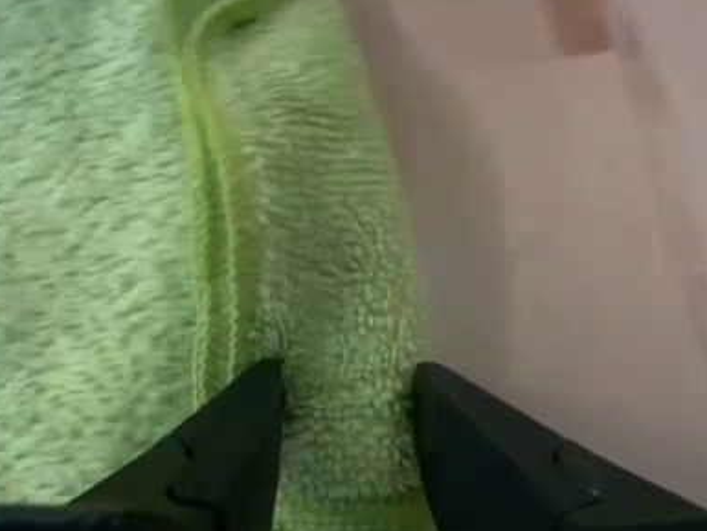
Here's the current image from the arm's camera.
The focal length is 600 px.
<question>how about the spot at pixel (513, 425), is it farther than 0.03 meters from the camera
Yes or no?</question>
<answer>yes</answer>
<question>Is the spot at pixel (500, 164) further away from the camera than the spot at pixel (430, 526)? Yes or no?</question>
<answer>yes</answer>
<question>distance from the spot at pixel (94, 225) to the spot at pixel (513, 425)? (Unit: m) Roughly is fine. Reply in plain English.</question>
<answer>0.09 meters</answer>
